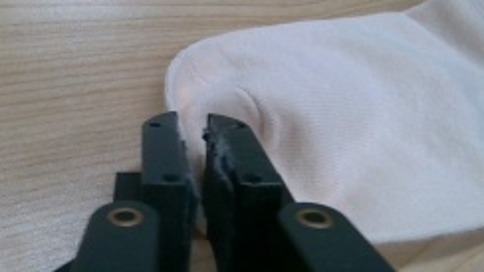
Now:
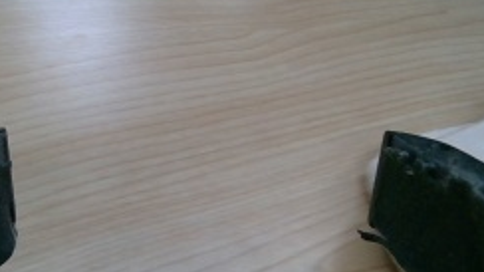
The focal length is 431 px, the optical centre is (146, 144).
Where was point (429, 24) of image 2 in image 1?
out of view
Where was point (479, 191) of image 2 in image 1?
on the gripper
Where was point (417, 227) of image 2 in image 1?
on the gripper
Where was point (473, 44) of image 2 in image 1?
out of view
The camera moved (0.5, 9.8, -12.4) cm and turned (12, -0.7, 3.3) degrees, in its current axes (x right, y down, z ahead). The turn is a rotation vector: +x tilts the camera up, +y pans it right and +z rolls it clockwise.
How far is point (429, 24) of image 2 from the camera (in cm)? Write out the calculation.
Same point in image 1: out of view, so can't triangulate
Depth ≈ 27.2 cm
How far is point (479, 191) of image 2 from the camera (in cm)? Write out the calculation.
Same point in image 1: it moves with the camera, so can't triangulate
Depth ≈ 7.0 cm
